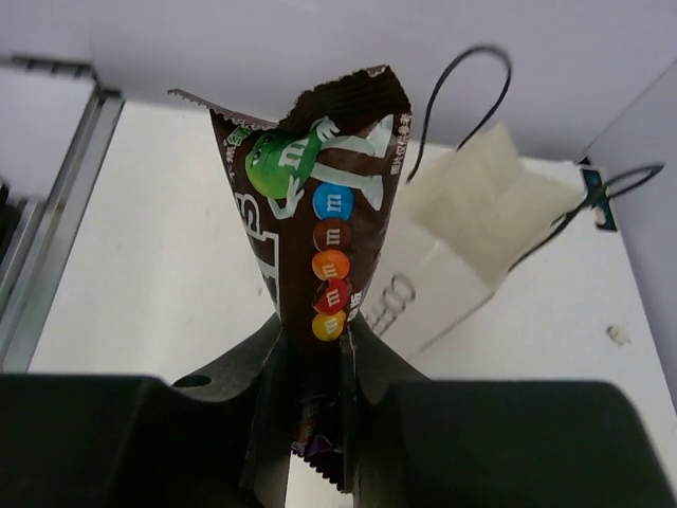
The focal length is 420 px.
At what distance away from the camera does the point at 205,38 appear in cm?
51.1

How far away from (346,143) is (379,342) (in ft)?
0.154

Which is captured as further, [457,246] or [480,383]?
[457,246]

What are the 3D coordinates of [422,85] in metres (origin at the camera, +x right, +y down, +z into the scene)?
(0.114, -0.238, 0.561)

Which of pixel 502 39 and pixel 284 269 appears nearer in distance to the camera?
pixel 284 269

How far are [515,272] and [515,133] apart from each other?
0.786 ft

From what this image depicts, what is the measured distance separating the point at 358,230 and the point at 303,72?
518 millimetres

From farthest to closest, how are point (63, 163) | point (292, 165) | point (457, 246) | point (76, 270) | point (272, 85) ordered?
point (272, 85) → point (63, 163) → point (76, 270) → point (457, 246) → point (292, 165)

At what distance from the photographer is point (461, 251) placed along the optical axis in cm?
26.4

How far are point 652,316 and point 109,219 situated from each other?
26.87 inches

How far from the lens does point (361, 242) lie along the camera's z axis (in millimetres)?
97

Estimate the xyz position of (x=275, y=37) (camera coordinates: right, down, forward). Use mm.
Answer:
(-78, -274, 506)

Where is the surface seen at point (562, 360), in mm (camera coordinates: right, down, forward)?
(263, 118, 484)

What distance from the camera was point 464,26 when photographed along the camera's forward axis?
0.485 meters

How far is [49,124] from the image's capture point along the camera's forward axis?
51.0 centimetres

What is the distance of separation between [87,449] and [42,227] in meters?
0.527

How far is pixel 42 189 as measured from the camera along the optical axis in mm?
471

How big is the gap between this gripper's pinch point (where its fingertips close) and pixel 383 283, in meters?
0.196

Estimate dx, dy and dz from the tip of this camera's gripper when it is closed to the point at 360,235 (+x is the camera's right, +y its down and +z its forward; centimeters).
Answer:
(1.1, -2.2, -5.4)

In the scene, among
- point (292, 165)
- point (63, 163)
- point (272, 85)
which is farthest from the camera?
point (272, 85)

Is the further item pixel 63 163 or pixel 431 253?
pixel 63 163

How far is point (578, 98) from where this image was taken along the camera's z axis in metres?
0.571

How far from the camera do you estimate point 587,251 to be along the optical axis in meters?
0.561

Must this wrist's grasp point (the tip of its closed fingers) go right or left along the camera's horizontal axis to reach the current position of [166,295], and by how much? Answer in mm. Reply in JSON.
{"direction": "left", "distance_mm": 178}

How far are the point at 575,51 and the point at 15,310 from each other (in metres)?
0.699

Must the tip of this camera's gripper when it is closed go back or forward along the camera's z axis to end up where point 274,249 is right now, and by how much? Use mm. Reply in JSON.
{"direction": "back", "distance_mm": 52}

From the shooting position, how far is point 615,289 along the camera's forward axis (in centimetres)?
54.0
